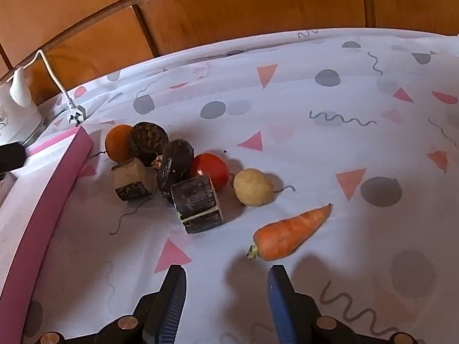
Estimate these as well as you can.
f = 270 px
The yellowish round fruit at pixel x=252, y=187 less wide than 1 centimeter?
No.
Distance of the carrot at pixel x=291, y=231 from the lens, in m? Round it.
Around 0.15 meters.
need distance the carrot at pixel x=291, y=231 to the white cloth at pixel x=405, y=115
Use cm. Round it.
They're about 19 centimeters apart.
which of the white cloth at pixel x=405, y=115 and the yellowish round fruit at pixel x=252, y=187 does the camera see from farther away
I think the white cloth.
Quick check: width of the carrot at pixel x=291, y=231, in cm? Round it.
2 centimeters, roughly.
